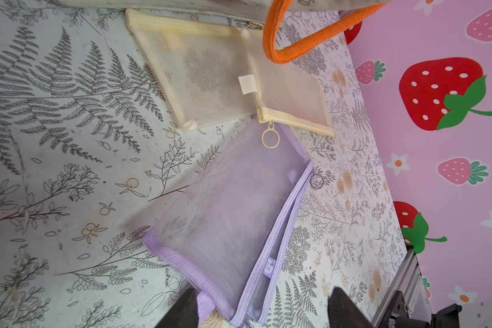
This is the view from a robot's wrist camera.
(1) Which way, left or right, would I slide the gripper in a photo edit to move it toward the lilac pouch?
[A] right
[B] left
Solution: [B]
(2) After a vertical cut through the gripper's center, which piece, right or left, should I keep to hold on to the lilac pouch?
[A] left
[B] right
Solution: [A]
